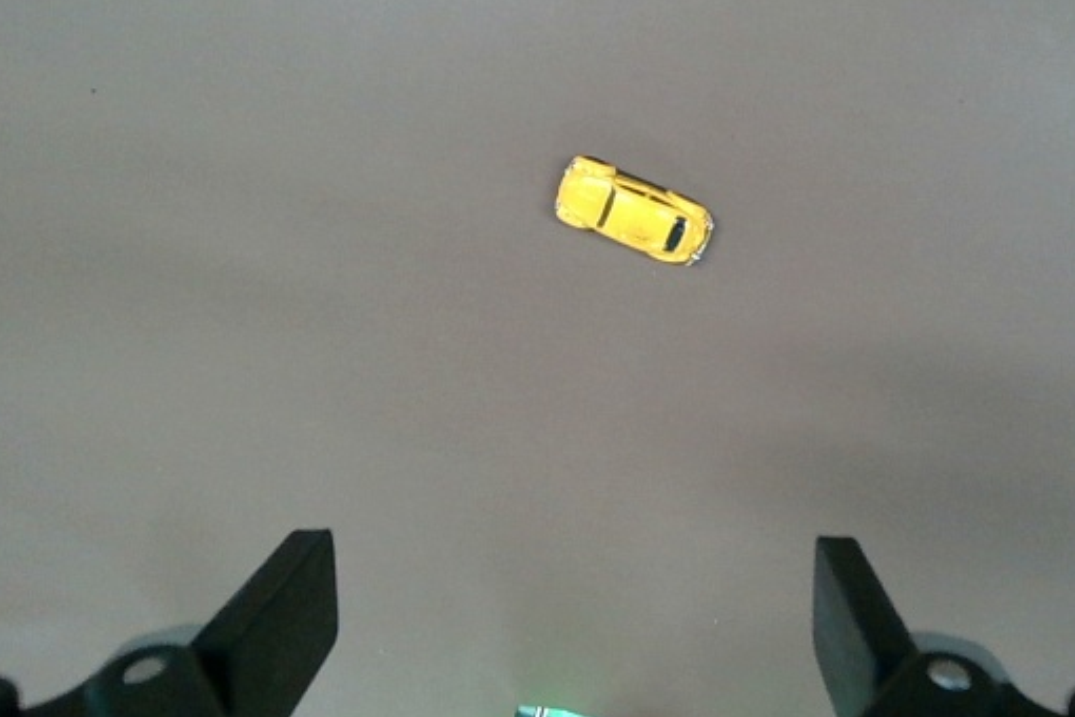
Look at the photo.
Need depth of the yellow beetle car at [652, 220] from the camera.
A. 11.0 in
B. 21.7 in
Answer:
B.
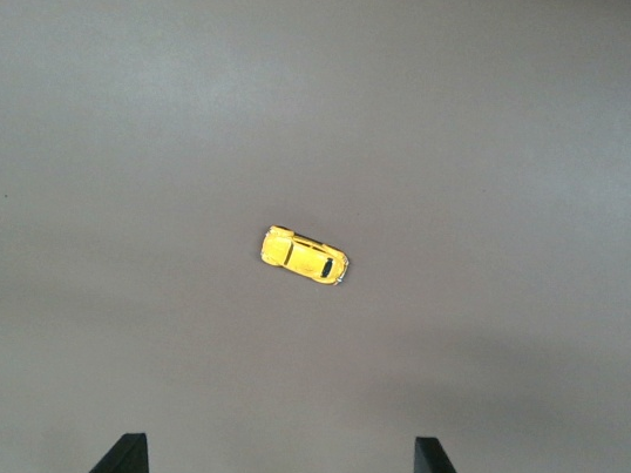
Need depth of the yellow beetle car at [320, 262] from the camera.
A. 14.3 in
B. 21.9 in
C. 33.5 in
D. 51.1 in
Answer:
B.
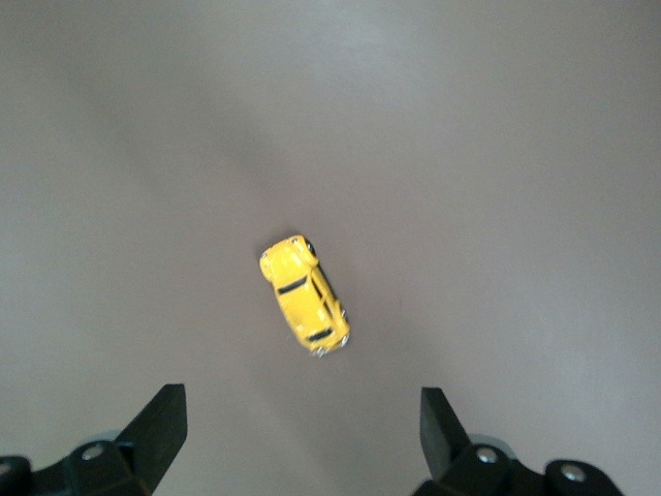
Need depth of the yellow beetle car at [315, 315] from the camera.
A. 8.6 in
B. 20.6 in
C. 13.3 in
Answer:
C.
